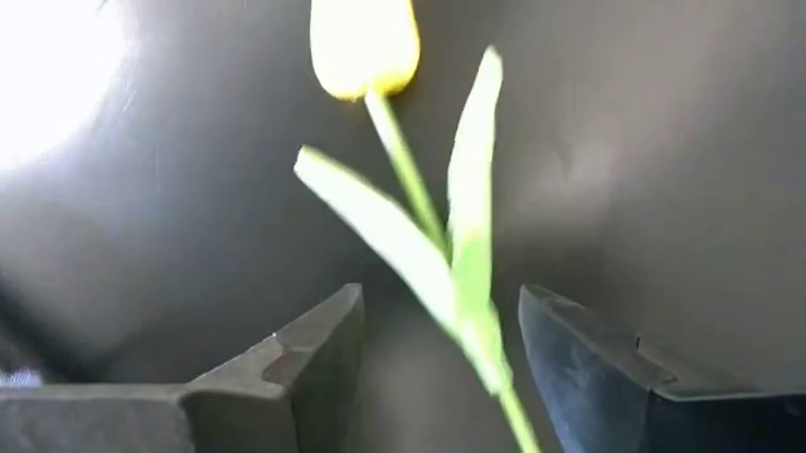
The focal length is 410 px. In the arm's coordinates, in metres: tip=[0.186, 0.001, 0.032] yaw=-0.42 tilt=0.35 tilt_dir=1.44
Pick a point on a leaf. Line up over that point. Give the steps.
Leaf: pixel (362, 205)
Where the gripper would land: (445, 286)
Gap right in the image: about -0.028 m
Gap up in the image: about 0.026 m
Image right, in the arm's axes = (cos(yaw), sin(yaw)) = (cos(-0.42), sin(-0.42)) = (0.913, -0.408)
Image up, in the arm's axes = (-sin(yaw), cos(yaw)) = (0.408, 0.913)
Move = gap right * image right + gap up * image up = -0.028 * (0.913, -0.408) + 0.026 * (0.408, 0.913) = (-0.015, 0.035) m
Target = tip + move = (0.186, 0.001) + (-0.015, 0.035) = (0.171, 0.036) m
Distance to move = sqrt((-0.015)^2 + 0.035^2) = 0.038 m
Lined up to begin with (within 0.02 m)? 0.038 >= 0.02, so no
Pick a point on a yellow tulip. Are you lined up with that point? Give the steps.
Yellow tulip: pixel (365, 37)
Where the gripper would land: (445, 286)
Gap right in the image: about -0.025 m
Gap up in the image: about 0.078 m
Image right, in the arm's axes = (cos(yaw), sin(yaw)) = (cos(-0.42), sin(-0.42)) = (0.913, -0.408)
Image up, in the arm's axes = (-sin(yaw), cos(yaw)) = (0.408, 0.913)
Move = gap right * image right + gap up * image up = -0.025 * (0.913, -0.408) + 0.078 * (0.408, 0.913) = (0.009, 0.081) m
Target = tip + move = (0.186, 0.001) + (0.009, 0.081) = (0.195, 0.082) m
Distance to move = sqrt(0.009^2 + 0.081^2) = 0.081 m
Lined up (within 0.02 m)? 0.081 >= 0.02, so no
